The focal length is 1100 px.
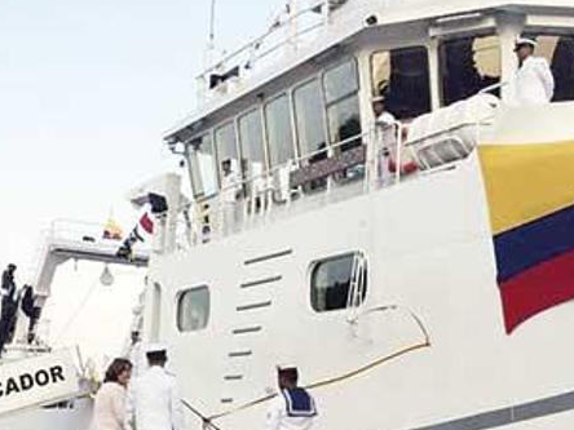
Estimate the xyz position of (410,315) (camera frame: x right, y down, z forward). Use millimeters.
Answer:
(908, 743, 8125)

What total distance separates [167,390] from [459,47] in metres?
3.90

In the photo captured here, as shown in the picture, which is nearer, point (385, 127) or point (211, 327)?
point (385, 127)

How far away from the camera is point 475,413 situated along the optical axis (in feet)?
24.2

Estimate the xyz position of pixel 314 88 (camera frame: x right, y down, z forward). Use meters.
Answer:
(0.26, -1.21, 10.56)

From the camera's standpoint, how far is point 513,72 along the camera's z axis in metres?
9.05

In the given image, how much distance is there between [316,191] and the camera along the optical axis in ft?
34.0

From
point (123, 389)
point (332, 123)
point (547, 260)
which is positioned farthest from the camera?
point (332, 123)

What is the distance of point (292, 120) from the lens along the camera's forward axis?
10.9m

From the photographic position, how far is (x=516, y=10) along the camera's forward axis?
8933 millimetres

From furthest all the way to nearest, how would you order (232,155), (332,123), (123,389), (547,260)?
(232,155), (332,123), (123,389), (547,260)

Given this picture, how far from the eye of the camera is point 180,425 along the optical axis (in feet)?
25.3

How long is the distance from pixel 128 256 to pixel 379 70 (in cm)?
1006

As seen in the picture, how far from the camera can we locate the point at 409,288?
8.14 meters

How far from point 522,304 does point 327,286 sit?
8.14 feet

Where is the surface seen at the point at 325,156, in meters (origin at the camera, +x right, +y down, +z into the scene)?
(0.36, -0.55, 10.39)

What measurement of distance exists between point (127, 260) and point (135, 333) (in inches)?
164

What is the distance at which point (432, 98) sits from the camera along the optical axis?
942cm

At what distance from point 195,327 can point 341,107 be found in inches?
116

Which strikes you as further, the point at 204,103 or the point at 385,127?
the point at 204,103

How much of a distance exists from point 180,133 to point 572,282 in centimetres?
745

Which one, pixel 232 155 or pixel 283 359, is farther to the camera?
pixel 232 155

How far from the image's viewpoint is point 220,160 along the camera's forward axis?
12.6 metres
